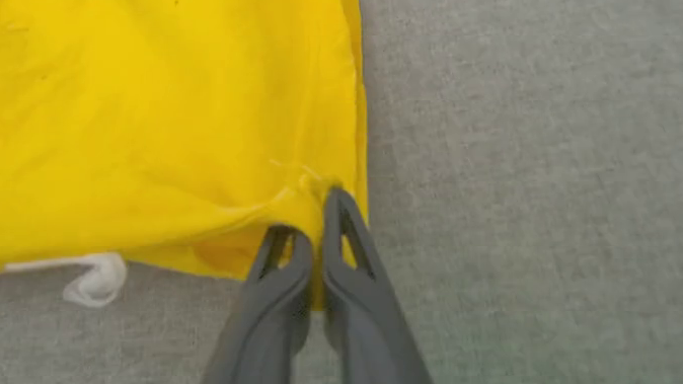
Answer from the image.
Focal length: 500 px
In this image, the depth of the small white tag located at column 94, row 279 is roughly 15 centimeters.
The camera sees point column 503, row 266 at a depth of 13 centimeters.
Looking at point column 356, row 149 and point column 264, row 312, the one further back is point column 356, row 149.
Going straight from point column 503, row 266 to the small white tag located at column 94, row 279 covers 12 centimeters.
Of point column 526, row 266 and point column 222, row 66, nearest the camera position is point column 526, row 266.
